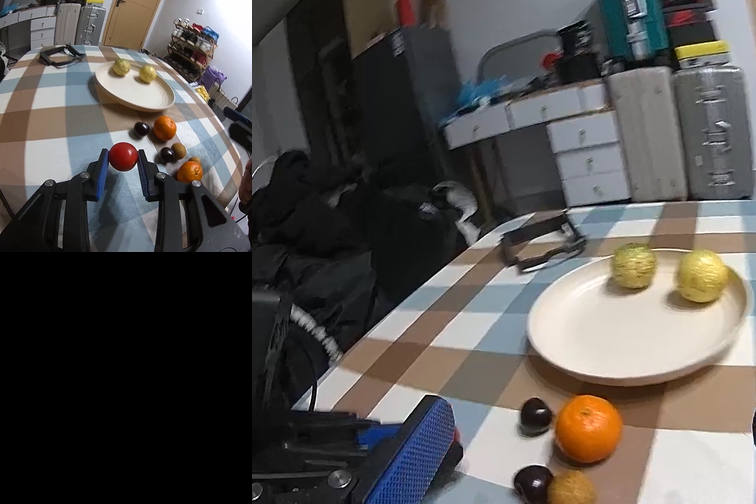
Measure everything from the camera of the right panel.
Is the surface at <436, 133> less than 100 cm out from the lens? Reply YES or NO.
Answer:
NO
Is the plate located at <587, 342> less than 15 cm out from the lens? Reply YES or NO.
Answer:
NO
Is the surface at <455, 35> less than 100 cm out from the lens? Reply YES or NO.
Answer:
NO
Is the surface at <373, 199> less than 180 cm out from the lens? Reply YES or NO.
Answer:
YES
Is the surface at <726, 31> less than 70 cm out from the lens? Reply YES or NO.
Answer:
NO
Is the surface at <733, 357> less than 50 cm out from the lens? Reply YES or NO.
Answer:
YES
